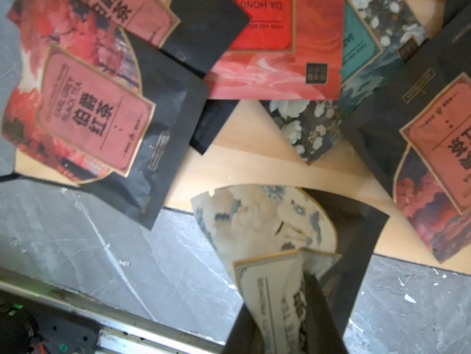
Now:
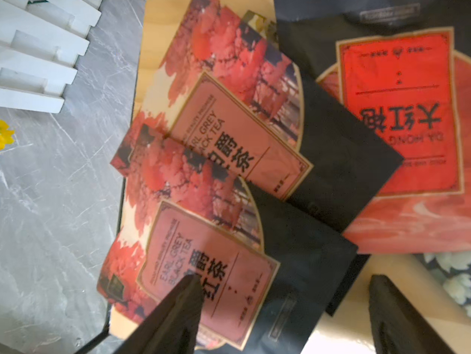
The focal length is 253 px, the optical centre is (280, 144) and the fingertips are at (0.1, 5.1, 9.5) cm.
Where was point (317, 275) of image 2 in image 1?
[184, 114]
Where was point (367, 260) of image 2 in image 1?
[230, 112]
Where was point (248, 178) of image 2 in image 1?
[127, 28]
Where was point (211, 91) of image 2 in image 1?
out of view
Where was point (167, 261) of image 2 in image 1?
[59, 100]
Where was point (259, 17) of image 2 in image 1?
out of view
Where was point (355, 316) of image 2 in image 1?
[220, 156]
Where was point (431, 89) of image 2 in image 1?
out of view
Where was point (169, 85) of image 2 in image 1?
out of view
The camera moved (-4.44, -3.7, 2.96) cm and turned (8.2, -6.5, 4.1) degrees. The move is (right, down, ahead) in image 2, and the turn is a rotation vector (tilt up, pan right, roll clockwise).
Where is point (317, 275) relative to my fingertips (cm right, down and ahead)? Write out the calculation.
Match in image 1: (184, 114)
Lens distortion: small, but non-square pixels can throw off triangulation
Depth by eye ≈ 9.1 cm
Right of the camera ≈ 1.3 cm
Down from the camera ≈ 4.4 cm
Offset = (right, down, depth) - fingertips = (1.3, 4.4, 9.1) - (0.1, 5.1, 9.5) = (1.2, -0.7, -0.4) cm
Would closing now pinch that exact spot? yes
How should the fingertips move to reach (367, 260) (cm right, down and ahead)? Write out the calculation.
Match in image 1: (230, 112)
Lens distortion: small, but non-square pixels can throw off triangulation
Depth by eye ≈ 9.7 cm
Right of the camera ≈ 3.3 cm
Down from the camera ≈ 4.2 cm
Offset = (right, down, depth) - fingertips = (3.3, 4.2, 9.7) - (0.1, 5.1, 9.5) = (3.2, -0.9, 0.2) cm
Would closing now pinch that exact spot? maybe
